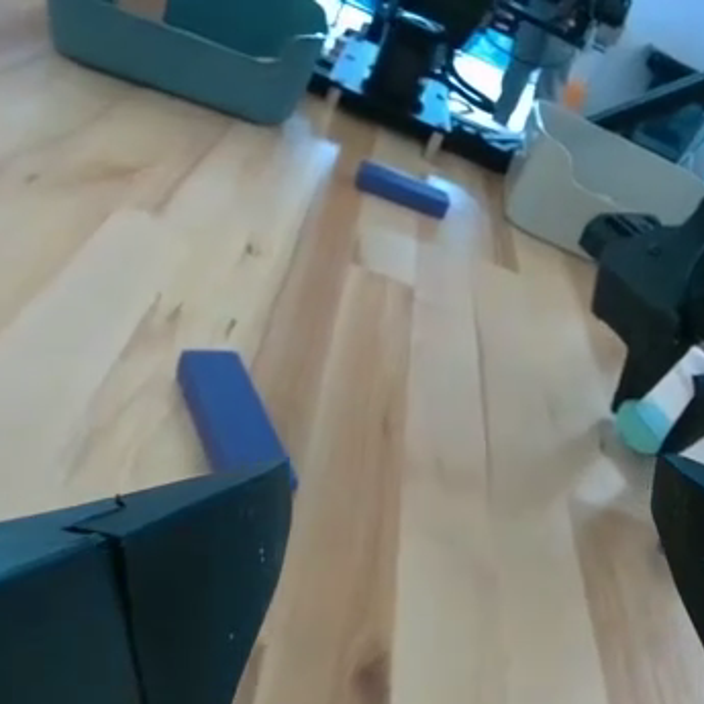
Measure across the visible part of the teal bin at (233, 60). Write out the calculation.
Actual size ~ 17.0 cm
Opposite edges: (78, 62), (315, 62)
Size in pixels = 315 - 78 = 237 px
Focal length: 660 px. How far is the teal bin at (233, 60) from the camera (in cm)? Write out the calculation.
Distance = focal length * actual size / size in pixels = 660 * 17.0 / 237 = 47.3 cm
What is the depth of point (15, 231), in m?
0.31
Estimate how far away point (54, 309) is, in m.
0.28
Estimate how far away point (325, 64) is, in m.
0.64
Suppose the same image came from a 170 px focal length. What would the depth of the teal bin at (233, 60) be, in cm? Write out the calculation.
Distance = focal length * actual size / size in pixels = 170 * 17.0 / 237 = 12.2 cm
